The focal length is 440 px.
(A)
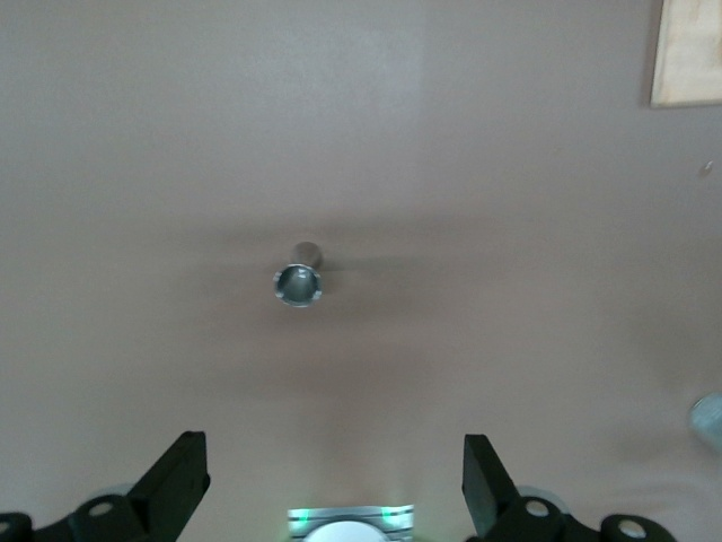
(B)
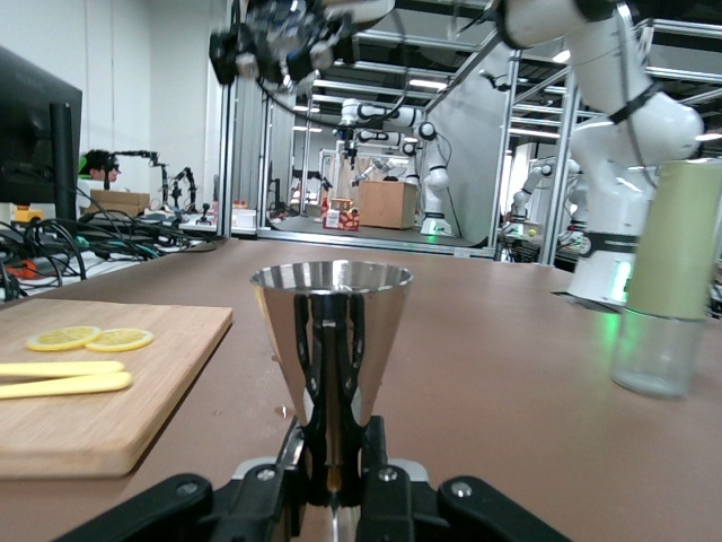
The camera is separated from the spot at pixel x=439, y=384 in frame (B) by 42.6 centimetres.
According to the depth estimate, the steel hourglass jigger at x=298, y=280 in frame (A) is 47.0 centimetres from the camera.
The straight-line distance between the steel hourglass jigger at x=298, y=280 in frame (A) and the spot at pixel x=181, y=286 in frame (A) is 19.5 centimetres.
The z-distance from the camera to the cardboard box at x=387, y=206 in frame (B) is 306.8 centimetres.
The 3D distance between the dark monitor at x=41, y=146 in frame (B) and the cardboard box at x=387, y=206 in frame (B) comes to 226.8 centimetres.
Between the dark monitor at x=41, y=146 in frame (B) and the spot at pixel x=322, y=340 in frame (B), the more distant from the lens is the dark monitor at x=41, y=146 in frame (B).
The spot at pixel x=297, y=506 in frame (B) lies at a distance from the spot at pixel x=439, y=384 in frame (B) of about 31.2 centimetres.
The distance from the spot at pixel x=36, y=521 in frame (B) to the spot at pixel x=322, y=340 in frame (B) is 20.8 centimetres.
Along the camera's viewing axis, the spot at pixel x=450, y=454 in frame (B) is 30.3 centimetres out.
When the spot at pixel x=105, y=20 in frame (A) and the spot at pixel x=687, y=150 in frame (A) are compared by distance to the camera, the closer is the spot at pixel x=105, y=20 in frame (A).
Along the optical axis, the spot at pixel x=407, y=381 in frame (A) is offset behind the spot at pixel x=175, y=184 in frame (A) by 10.3 centimetres.
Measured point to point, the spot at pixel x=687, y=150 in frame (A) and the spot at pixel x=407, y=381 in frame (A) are 47.0 centimetres apart.
